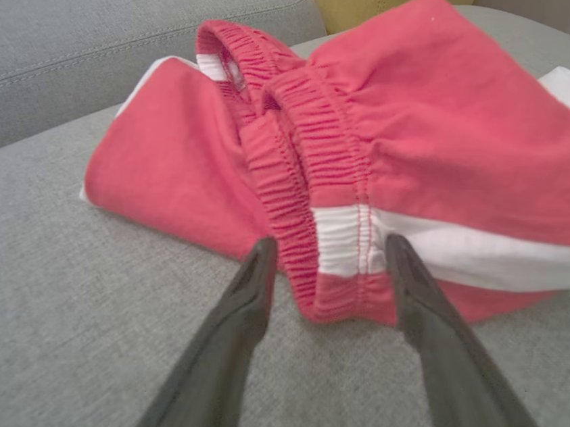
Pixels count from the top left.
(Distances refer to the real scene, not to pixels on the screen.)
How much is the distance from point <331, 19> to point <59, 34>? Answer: around 14.6 inches
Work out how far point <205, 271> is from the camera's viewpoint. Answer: around 5.0 inches
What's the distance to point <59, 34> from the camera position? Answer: around 13.6 inches
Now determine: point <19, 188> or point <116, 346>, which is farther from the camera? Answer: point <19, 188>
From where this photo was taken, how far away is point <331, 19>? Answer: around 20.6 inches
